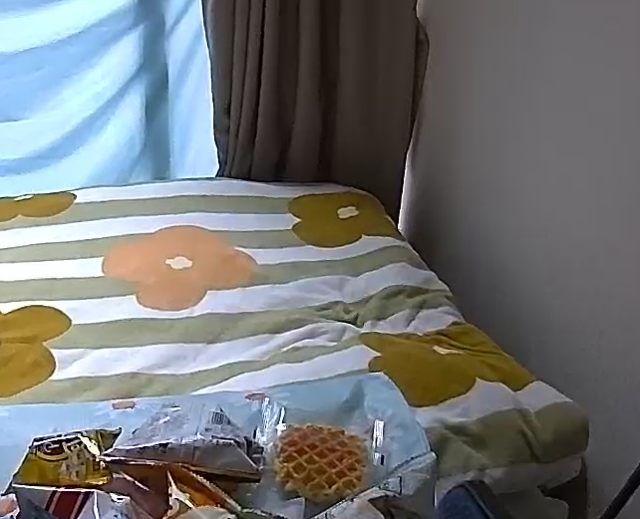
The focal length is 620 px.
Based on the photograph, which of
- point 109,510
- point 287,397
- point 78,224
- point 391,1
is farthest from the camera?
point 391,1

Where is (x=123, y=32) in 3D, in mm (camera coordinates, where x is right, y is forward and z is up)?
(-495, 1500, 617)

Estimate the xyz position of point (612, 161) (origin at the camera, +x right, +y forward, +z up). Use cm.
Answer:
(45.4, 85.7, 15.3)

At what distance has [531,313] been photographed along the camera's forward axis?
1.091 metres

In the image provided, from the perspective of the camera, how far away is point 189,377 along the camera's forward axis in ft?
2.896

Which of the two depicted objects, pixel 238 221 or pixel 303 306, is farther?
pixel 238 221

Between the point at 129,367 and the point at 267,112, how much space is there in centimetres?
84.4

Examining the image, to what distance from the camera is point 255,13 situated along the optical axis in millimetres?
1383

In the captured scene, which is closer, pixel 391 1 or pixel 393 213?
pixel 391 1

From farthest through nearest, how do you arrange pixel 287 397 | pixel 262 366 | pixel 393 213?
1. pixel 393 213
2. pixel 262 366
3. pixel 287 397

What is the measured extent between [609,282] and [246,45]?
984 mm

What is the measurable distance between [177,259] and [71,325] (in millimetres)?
267

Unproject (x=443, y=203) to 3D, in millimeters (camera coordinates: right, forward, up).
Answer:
(295, 1437, 133)

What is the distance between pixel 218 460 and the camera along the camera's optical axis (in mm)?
428

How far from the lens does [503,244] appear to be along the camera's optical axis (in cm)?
119.0

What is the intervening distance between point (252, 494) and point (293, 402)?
0.129 metres

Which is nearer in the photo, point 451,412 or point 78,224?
point 451,412

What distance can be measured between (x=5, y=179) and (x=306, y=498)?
1469mm

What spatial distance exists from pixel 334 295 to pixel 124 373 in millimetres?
405

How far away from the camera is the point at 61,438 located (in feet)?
1.430

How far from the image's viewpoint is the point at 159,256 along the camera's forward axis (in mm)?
1163

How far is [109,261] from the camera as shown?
113.1 centimetres

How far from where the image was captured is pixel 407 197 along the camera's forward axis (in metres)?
1.625
